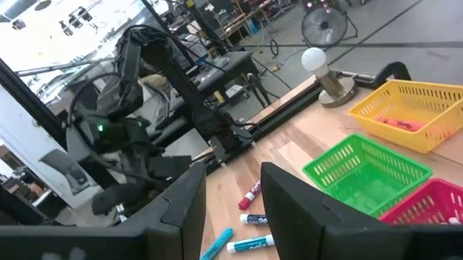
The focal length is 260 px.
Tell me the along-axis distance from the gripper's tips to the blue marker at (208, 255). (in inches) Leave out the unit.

10.9

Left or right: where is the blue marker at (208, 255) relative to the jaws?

left

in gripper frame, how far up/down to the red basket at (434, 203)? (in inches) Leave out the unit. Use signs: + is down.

5.4

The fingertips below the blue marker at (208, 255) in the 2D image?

no

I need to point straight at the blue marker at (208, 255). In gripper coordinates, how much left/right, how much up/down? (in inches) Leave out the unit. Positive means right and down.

-0.4, 13.7

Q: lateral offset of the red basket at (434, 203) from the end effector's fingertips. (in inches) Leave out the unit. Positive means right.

10.1

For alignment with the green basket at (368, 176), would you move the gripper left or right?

right

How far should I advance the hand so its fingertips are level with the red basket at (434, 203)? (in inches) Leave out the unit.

6.2

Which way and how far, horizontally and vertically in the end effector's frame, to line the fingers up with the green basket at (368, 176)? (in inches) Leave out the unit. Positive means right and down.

10.1, 6.9

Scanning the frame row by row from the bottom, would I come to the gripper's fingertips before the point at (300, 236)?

no

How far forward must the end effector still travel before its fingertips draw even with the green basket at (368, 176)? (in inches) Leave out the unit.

10.9

